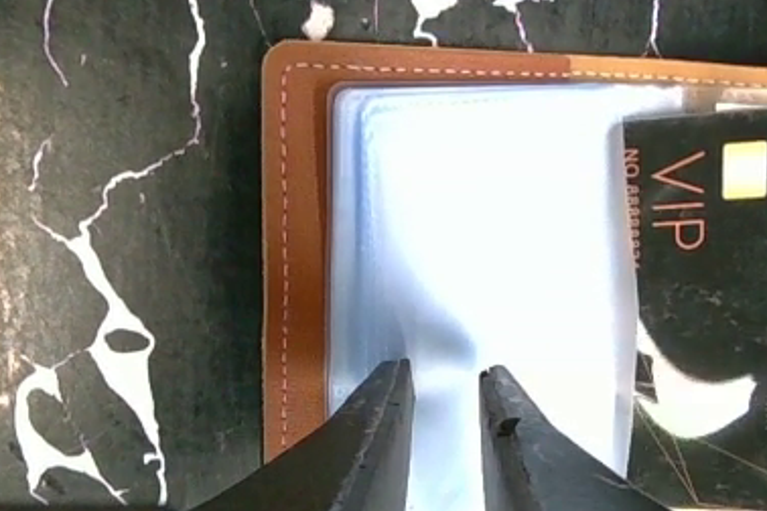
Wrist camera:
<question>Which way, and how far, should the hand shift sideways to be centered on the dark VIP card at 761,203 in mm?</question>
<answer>right: 62</answer>
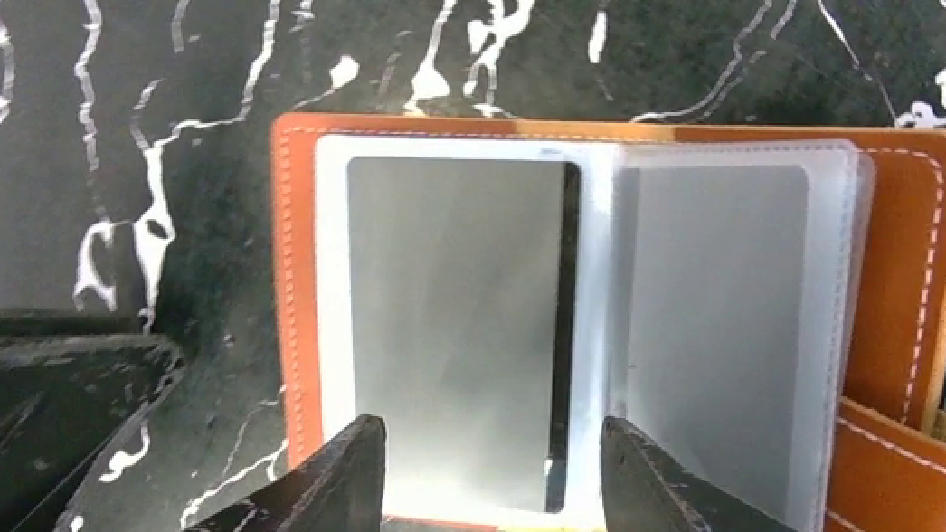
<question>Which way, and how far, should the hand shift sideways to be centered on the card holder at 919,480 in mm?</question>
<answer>right: 72</answer>
